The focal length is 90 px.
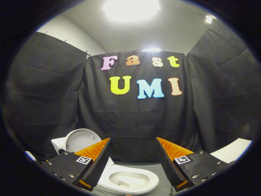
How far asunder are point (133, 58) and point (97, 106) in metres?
1.123

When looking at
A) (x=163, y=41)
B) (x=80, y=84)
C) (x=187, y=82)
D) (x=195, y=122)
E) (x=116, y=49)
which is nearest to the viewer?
(x=195, y=122)

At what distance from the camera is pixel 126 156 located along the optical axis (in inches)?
37.13

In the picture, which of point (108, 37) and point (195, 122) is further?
point (108, 37)

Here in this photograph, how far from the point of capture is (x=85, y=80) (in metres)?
1.353

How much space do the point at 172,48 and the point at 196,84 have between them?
258.3 centimetres

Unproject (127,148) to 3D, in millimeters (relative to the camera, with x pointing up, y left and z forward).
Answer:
(-734, 47, 973)

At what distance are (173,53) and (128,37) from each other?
201.7 centimetres

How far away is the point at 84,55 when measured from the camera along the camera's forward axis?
1.526m

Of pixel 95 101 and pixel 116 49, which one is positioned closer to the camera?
pixel 95 101

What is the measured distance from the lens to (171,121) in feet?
3.276

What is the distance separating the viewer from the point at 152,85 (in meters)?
1.210

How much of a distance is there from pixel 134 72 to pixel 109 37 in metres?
2.508

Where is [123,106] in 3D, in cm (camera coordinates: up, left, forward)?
(-12.1, 9.2, 117.0)

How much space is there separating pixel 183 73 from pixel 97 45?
317.6 cm

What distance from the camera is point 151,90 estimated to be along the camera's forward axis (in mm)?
1188

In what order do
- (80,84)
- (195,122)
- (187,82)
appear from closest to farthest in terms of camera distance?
(195,122)
(187,82)
(80,84)

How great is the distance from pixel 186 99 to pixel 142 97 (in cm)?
62.1

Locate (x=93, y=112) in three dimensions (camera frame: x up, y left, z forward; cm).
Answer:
(-23.4, 51.9, 117.2)

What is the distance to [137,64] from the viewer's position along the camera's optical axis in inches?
55.38

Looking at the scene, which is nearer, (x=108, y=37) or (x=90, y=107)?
(x=90, y=107)

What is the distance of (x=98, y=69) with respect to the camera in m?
1.443

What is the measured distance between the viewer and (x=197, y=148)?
2.110 feet
